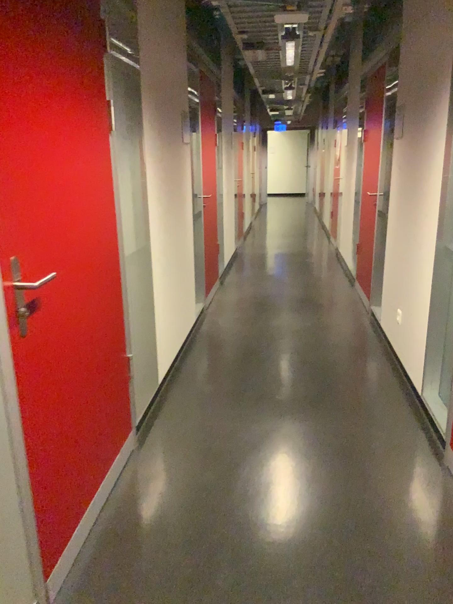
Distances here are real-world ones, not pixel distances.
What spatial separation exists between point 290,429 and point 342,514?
677 mm

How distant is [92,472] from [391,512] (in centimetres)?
121

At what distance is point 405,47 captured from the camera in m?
2.85

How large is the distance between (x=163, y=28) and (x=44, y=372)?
7.72 ft

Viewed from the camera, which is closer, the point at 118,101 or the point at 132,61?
the point at 118,101

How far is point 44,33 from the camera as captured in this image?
5.02 feet

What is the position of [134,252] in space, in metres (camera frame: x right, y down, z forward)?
(-0.45, -0.21, 2.49)

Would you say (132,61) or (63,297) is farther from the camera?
(132,61)

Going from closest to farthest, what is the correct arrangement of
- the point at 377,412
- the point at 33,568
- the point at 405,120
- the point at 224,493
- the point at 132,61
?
1. the point at 33,568
2. the point at 224,493
3. the point at 132,61
4. the point at 377,412
5. the point at 405,120

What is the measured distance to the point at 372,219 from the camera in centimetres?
428

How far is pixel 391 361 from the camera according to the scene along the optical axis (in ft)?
11.3

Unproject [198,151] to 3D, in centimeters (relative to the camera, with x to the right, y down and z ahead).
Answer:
(-24, -126, 439)

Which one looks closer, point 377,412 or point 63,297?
point 63,297

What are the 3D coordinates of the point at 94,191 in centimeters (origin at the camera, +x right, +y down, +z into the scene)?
(-51, -41, 197)

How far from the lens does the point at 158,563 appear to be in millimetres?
1790

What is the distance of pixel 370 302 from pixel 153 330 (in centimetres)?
232

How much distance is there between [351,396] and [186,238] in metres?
1.86

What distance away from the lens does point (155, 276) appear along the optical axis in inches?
116

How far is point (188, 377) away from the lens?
3.34m

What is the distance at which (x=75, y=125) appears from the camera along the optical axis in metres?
1.77

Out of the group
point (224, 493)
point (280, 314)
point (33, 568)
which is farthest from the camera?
point (280, 314)

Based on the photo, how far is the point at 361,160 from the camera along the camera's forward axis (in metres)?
4.89

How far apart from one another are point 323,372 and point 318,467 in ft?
3.49
